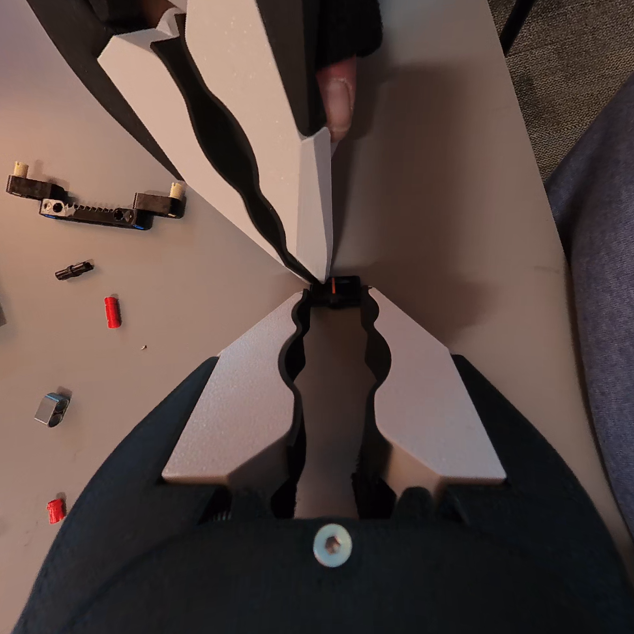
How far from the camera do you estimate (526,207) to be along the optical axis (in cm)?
14.7

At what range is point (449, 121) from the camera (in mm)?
155

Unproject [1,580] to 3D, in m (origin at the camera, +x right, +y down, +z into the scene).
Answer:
(-0.156, 0.132, 0.165)

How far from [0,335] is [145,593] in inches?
7.62

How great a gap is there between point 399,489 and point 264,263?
12.0cm

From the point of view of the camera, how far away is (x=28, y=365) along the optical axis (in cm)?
17.2

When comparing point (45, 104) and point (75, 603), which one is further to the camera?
point (45, 104)

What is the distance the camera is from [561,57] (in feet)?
2.90

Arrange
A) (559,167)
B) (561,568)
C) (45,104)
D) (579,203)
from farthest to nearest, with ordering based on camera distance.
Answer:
1. (45,104)
2. (559,167)
3. (579,203)
4. (561,568)

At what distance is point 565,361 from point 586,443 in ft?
0.12

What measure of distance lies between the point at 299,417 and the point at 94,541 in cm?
4.1

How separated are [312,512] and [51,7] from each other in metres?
0.20

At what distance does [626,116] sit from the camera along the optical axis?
0.12 metres

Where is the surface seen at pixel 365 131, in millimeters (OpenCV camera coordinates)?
(25, -92, 160)

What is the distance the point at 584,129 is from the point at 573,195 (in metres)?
1.06

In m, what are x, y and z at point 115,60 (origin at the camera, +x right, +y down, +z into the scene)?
(-0.061, -0.078, 0.104)

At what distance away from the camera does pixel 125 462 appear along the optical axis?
6.7 centimetres

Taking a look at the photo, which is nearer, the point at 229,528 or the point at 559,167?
the point at 229,528

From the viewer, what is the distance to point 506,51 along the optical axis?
0.58 m

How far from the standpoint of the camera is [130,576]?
0.05 meters

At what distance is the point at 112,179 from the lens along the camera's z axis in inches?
6.88

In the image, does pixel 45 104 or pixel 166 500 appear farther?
pixel 45 104

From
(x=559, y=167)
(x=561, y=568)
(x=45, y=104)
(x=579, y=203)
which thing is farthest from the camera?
(x=45, y=104)
